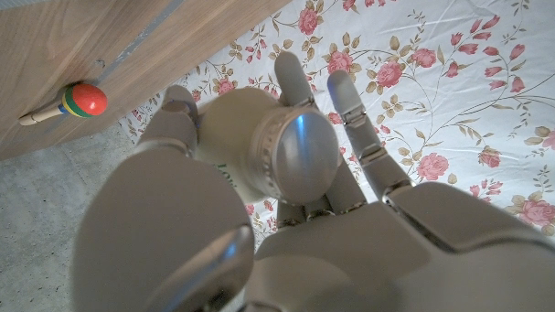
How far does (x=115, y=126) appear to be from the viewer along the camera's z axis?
0.853 meters

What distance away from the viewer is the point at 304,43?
1.623ft

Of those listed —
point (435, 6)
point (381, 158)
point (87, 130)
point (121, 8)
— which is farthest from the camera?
point (87, 130)

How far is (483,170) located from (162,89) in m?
0.895

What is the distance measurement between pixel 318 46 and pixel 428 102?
0.264 m

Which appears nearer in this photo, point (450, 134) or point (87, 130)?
point (450, 134)

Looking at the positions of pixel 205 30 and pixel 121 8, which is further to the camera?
pixel 205 30

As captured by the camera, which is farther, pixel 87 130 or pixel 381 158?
pixel 87 130

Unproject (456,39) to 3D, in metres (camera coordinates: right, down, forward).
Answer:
(0.333, -0.197, 0.387)

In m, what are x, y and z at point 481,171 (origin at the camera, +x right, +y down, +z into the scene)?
(0.450, 0.032, 0.444)

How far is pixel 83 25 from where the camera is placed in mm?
270

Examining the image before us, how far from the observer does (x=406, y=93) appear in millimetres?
448

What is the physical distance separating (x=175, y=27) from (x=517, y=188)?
2.475 ft

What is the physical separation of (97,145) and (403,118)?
3.804 ft

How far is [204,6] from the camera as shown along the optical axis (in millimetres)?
361

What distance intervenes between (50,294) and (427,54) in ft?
4.410

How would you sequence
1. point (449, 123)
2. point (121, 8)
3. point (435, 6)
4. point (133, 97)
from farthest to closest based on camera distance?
point (133, 97) → point (449, 123) → point (435, 6) → point (121, 8)

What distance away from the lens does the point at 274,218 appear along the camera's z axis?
2.383 feet

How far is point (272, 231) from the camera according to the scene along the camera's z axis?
2.473 ft

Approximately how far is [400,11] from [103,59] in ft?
1.814

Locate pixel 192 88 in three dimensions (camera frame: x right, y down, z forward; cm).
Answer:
(-27.2, -19.7, 66.1)

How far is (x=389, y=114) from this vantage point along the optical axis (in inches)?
18.69

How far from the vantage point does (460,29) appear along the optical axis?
14.98 inches
